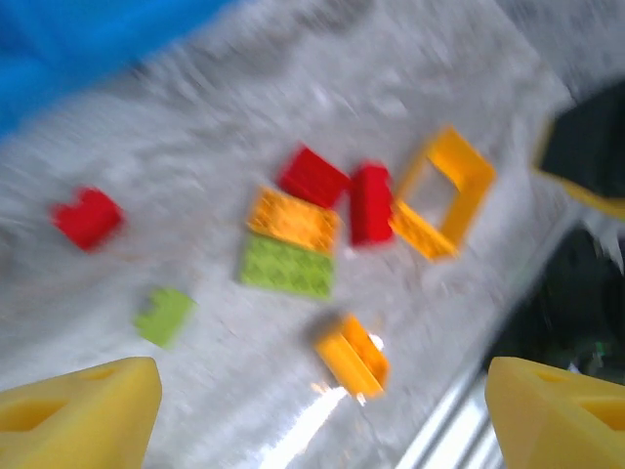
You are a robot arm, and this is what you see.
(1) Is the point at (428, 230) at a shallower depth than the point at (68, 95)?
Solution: no
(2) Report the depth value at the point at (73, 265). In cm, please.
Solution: Its depth is about 23.8 cm.
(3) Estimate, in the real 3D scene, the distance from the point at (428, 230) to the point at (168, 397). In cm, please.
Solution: ~21.7 cm
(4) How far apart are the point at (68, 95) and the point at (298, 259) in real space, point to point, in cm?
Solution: approx 17.8 cm
